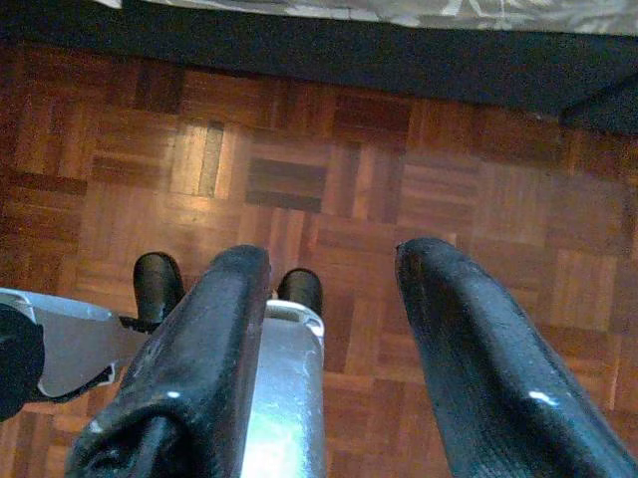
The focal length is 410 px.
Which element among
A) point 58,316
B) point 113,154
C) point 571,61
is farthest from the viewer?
point 113,154

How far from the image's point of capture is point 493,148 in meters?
0.681

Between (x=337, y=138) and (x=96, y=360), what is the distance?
1.556 feet

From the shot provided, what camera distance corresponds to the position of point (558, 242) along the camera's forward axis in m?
0.689

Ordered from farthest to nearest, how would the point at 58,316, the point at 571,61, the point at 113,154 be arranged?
the point at 113,154 → the point at 571,61 → the point at 58,316

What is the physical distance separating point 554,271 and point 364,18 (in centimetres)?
53.0

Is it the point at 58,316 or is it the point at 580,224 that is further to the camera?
the point at 580,224

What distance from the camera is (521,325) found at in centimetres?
6.2

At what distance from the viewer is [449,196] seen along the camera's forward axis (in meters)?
0.682

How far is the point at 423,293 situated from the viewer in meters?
0.086

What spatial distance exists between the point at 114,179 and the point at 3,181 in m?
0.184

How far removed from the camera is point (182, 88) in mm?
661

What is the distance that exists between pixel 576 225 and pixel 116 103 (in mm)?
812

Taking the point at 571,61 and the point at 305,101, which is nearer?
the point at 571,61

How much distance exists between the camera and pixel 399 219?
2.232ft

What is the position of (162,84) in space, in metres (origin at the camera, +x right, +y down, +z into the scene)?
(-0.254, -0.253, 0.659)

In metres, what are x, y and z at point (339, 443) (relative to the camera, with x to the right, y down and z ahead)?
(0.040, 0.357, 0.683)

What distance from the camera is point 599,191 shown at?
0.687 metres

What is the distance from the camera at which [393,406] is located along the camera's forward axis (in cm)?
68.5

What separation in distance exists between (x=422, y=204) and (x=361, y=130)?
163 millimetres

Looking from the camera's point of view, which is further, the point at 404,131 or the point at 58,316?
the point at 404,131

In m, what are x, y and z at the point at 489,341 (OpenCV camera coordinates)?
(0.026, 0.016, 0.060)

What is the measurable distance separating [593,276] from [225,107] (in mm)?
698
